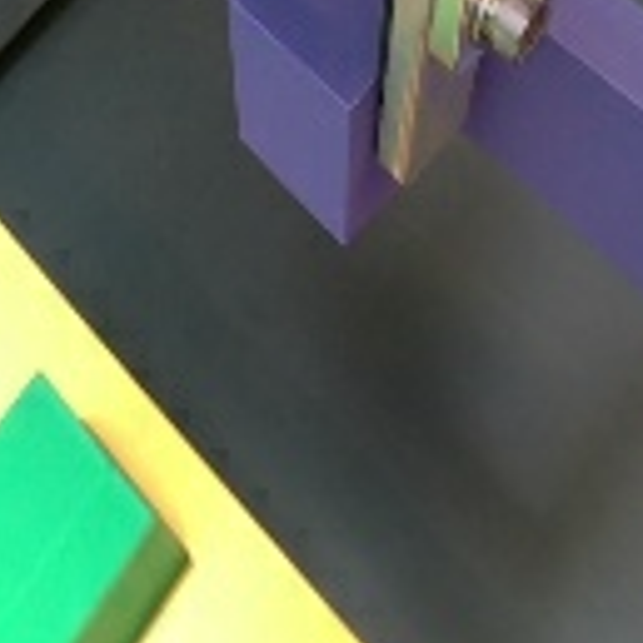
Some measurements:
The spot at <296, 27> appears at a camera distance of 5 in.
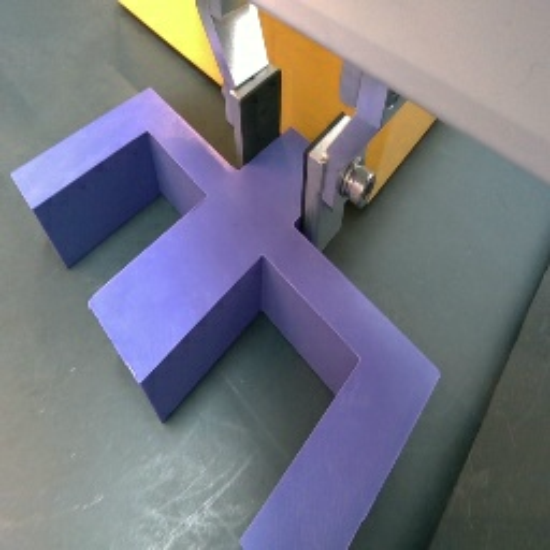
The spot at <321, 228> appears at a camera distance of 6 in.
